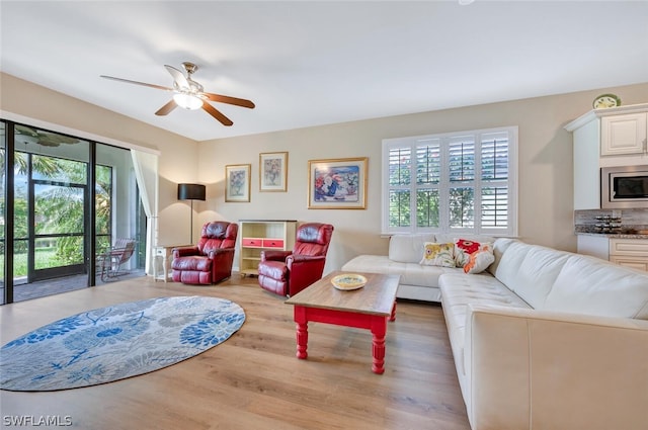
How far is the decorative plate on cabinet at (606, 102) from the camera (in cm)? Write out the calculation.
Opposite edges: (592, 104), (620, 100)
Physical size ~ 32.2 cm
Size in pixels = sqrt((620 - 592)**2 + (104 - 100)**2) = 28 px
Focal length ~ 260 px
Distance from the camera = focal length * physical size / size in pixels = 260 * 32.2 / 28 = 299.0 cm
